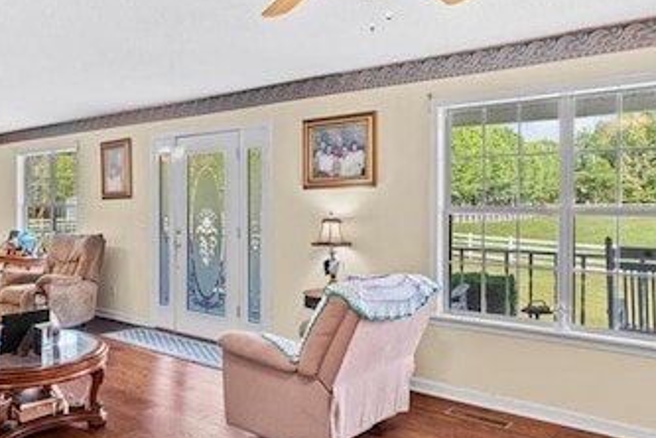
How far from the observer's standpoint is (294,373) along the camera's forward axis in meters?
3.12

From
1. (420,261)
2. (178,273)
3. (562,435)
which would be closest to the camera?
(562,435)

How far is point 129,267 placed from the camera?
6.30 metres

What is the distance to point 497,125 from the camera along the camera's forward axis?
419 centimetres

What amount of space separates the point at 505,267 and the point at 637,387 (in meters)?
1.00

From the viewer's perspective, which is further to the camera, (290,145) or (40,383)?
(290,145)

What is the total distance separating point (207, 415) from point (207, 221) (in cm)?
238

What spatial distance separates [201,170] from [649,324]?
12.5 feet

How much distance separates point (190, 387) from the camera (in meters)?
4.19

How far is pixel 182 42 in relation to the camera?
11.7ft

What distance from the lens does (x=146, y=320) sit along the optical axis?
6139mm

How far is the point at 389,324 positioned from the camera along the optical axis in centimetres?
319

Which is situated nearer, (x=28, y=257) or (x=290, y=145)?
(x=290, y=145)

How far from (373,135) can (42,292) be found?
12.3ft

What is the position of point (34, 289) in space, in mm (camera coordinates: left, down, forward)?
(3051, 730, 5613)

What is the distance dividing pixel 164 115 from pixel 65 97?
3.37 feet

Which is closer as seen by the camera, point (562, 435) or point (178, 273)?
point (562, 435)

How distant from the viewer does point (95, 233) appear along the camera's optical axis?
21.7 ft

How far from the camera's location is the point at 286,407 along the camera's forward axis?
3150 millimetres

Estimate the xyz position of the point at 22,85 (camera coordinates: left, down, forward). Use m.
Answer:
(2.63, -1.15, 4.60)

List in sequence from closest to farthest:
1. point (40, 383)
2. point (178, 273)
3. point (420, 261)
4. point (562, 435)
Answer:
point (40, 383)
point (562, 435)
point (420, 261)
point (178, 273)

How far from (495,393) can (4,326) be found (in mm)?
3167

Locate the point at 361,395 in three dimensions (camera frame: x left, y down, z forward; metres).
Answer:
(-0.16, 0.98, 3.32)
